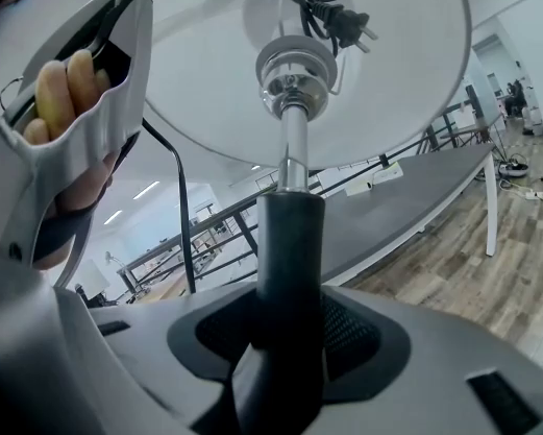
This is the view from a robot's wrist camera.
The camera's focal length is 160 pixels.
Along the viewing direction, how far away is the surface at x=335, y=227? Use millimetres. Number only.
597
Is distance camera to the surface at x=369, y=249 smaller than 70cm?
yes
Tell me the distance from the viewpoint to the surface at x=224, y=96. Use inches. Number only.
4.4
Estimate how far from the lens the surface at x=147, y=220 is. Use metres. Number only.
4.901
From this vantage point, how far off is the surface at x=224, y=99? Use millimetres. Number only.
114
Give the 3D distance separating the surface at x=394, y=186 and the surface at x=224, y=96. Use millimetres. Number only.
837
